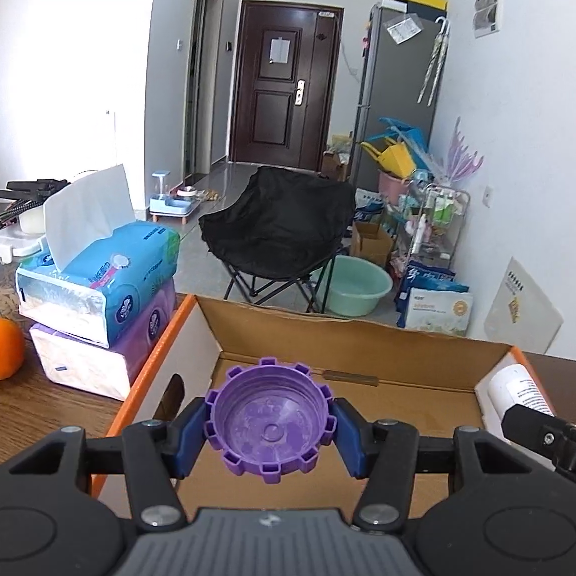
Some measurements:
| the purple notched cap breadth | 4.7 cm. |
| camera depth of the open cardboard box | 33.6 cm. |
| the purple notched cap depth estimate | 14.8 cm. |
| viewer distance to the black chair | 152.1 cm. |
